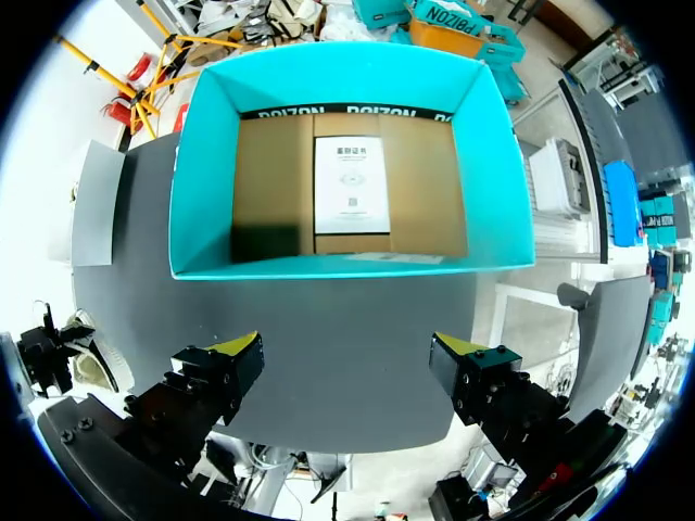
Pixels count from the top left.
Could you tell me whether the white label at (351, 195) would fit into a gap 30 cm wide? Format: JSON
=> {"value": true}
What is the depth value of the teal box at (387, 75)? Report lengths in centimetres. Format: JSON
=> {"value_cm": 24.9}
